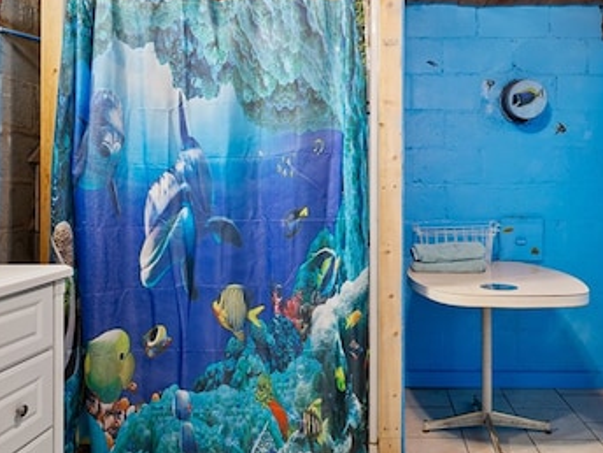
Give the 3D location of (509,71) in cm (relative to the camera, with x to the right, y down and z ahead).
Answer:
(121, -90, 275)

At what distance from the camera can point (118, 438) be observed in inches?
82.8

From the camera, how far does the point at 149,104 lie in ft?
6.44

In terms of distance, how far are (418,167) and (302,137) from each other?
1.17 metres

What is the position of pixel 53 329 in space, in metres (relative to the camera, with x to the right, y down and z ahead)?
(-0.72, 0.29, 1.66)

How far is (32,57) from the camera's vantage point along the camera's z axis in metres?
2.22

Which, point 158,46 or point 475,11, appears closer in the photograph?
point 158,46

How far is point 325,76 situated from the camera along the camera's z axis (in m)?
1.88

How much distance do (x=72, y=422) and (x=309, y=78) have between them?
5.10 ft

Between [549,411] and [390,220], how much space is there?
1472 millimetres

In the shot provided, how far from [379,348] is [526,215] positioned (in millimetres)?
1375

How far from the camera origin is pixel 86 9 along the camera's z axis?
198cm

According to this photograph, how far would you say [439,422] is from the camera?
7.82ft

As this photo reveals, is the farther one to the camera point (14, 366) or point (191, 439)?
point (191, 439)

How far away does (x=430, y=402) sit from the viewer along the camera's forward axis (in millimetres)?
2728

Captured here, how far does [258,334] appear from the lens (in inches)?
78.9

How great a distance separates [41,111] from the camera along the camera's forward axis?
2174mm

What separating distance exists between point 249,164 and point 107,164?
516mm

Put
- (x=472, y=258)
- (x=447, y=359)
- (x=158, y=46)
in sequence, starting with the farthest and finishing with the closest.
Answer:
(x=447, y=359)
(x=472, y=258)
(x=158, y=46)

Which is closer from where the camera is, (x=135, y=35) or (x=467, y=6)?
(x=135, y=35)

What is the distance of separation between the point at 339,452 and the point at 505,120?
6.38ft

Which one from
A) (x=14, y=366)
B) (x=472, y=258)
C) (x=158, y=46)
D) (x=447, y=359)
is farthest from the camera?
(x=447, y=359)

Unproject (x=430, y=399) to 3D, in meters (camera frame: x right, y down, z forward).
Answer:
(0.72, 0.93, 2.78)
